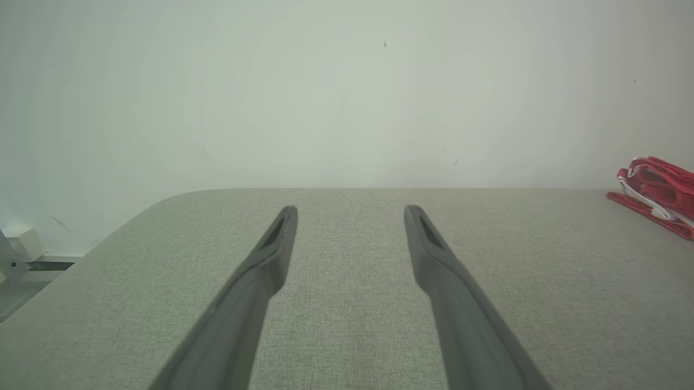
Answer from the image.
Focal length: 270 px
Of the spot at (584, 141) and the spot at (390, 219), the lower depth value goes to the spot at (390, 219).
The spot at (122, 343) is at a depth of 21.4 cm.
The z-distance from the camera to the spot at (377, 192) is 46.1 cm.
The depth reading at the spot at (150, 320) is 23.2 cm.
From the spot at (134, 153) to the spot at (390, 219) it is 63.6 cm.
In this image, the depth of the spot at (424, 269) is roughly 8.4 cm.
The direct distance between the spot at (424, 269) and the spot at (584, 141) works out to 78.9 cm.
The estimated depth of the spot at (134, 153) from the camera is 60.9 cm.
